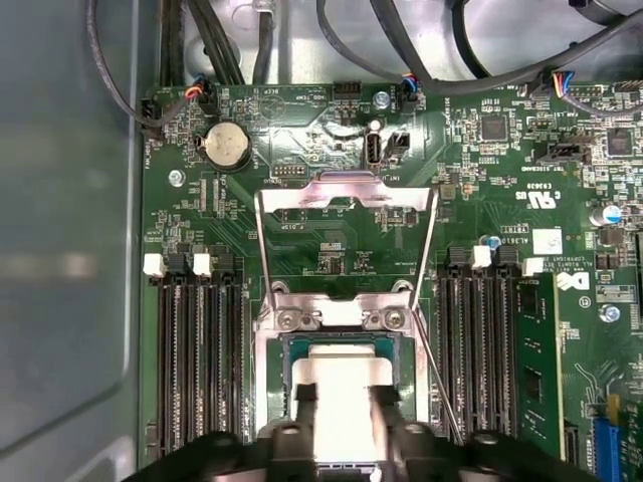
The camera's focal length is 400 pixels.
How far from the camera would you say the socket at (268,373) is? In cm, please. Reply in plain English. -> That's 17.4 cm.
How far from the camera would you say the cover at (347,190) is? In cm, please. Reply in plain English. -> That's 13.0 cm.
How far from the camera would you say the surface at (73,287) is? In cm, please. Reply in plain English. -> That's 13.6 cm.
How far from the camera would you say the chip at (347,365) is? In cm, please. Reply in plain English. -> That's 16.7 cm.
